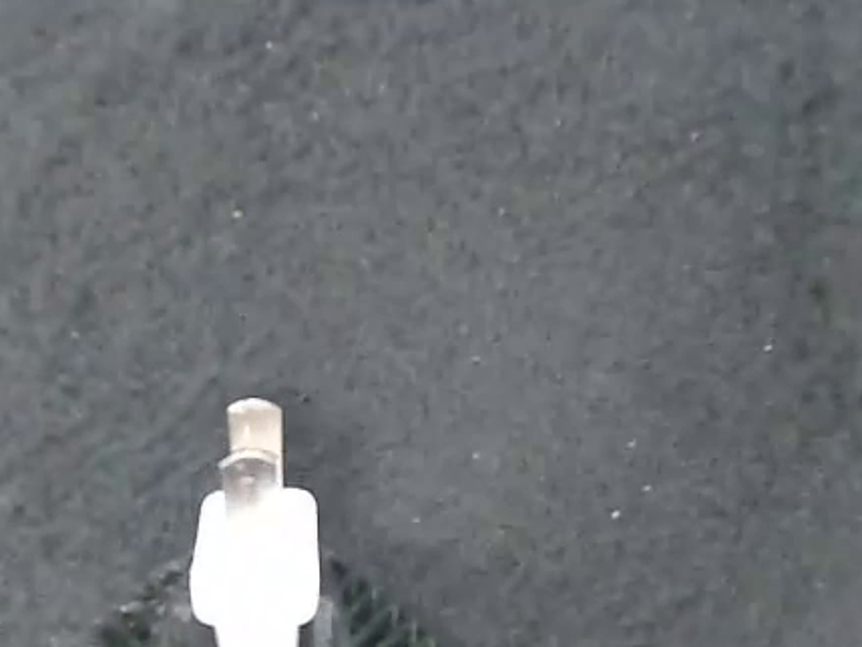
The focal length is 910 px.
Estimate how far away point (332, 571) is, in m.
0.122
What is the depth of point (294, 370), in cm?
11.5
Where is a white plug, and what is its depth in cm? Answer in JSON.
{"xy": [254, 573], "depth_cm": 11.0}
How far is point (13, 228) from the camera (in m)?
0.106
